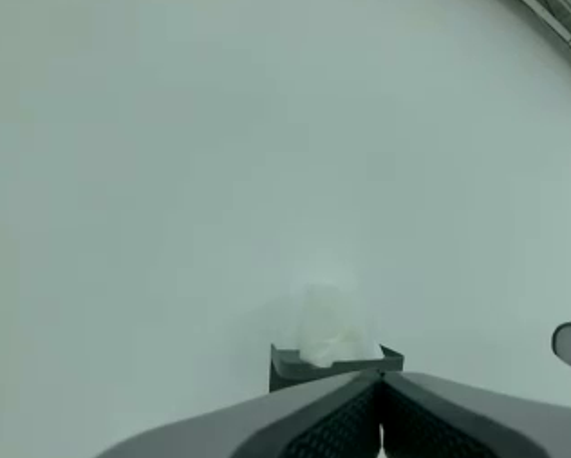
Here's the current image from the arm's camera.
As for the surface at (360, 136) and the holder at (329, 364), the farther away is the surface at (360, 136).
The image puts the surface at (309, 243) at a depth of 17 inches.
The camera is separated from the surface at (344, 38) by 20 inches.
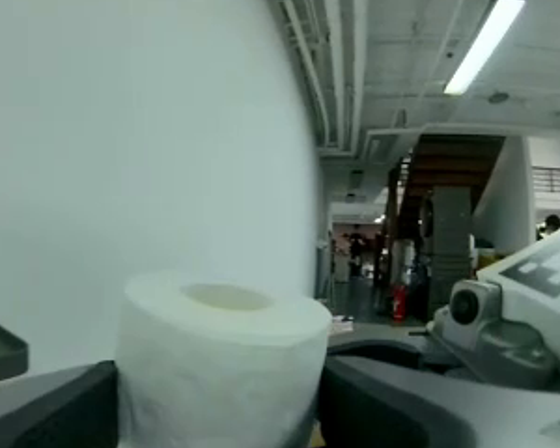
As for the surface at (426, 174) and the surface at (178, 217), the farther away is the surface at (426, 174).
The image puts the surface at (228, 122) at a depth of 33 inches.
The camera is separated from the surface at (140, 150) by 17 inches.
